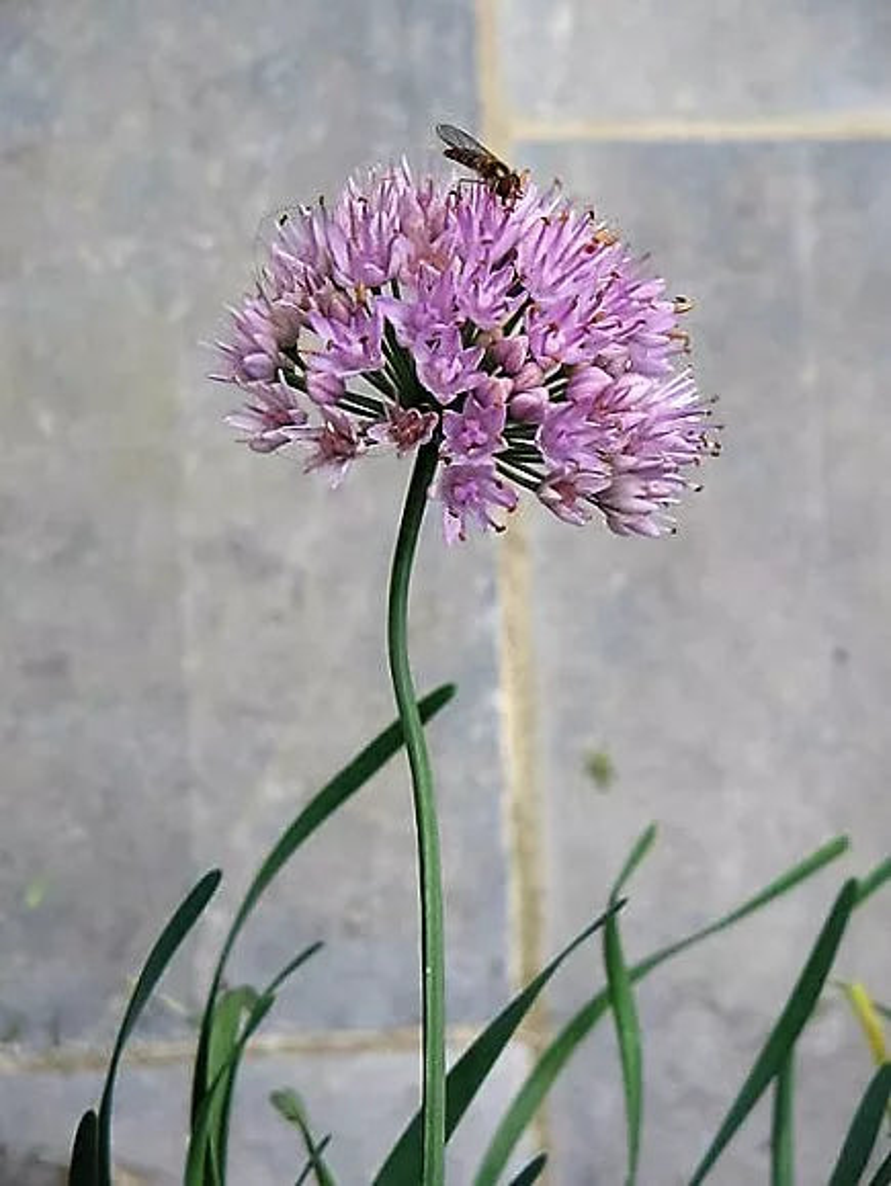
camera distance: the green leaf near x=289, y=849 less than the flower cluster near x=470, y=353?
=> No
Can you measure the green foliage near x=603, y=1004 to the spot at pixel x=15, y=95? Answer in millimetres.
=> It comes to 163 mm.
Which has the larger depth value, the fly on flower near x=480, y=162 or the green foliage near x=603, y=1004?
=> The green foliage, it's more distant.
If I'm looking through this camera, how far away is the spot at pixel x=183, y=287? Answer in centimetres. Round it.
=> That's 37 cm.
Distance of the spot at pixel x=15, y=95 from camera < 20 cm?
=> No
